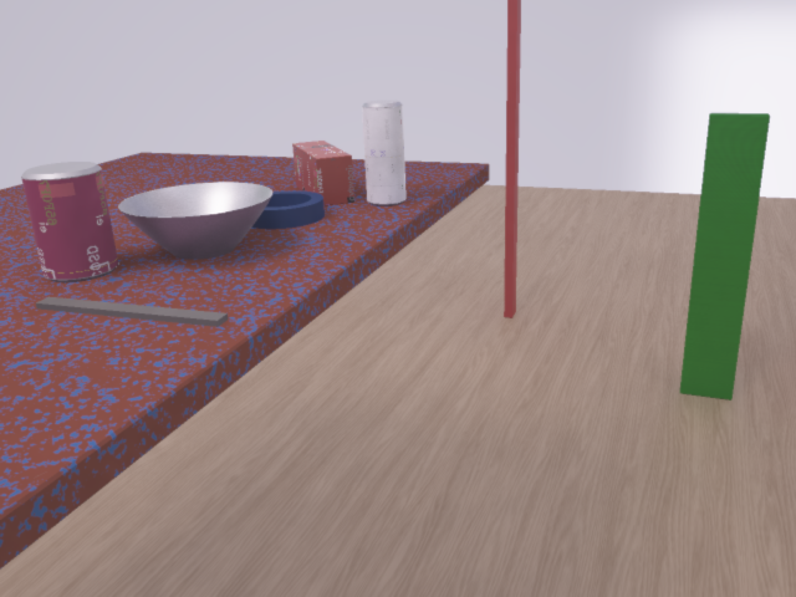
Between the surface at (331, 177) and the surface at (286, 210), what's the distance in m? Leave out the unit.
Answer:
0.123
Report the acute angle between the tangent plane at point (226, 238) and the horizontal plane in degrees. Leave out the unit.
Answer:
48
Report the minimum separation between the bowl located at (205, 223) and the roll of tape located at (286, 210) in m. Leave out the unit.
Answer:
0.032
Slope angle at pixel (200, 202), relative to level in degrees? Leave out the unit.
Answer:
52
